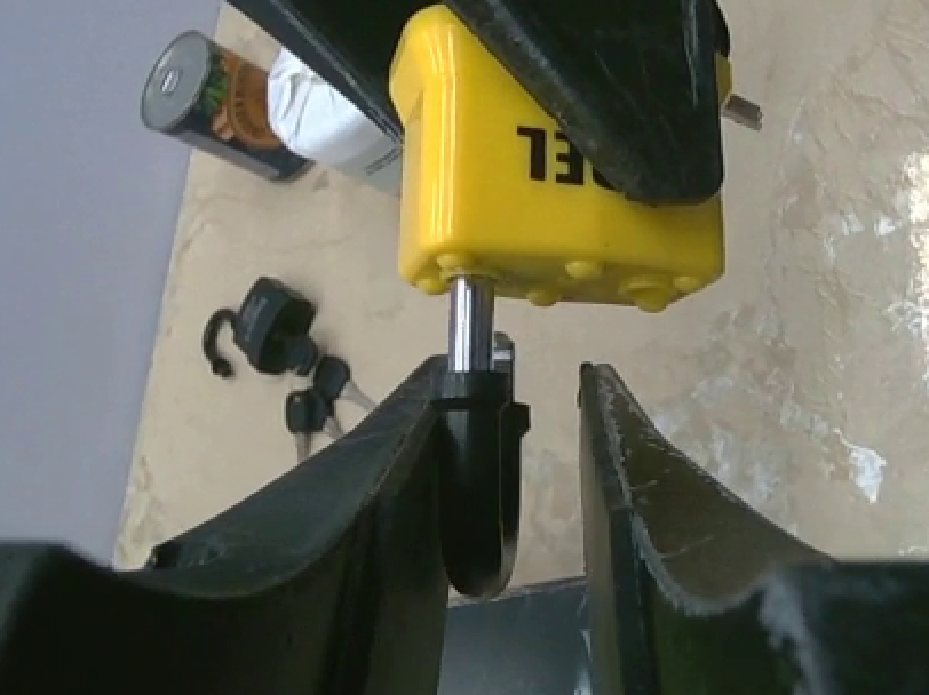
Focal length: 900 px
The straight-line distance between the gripper tips and the yellow padlock is 46 millimeters.
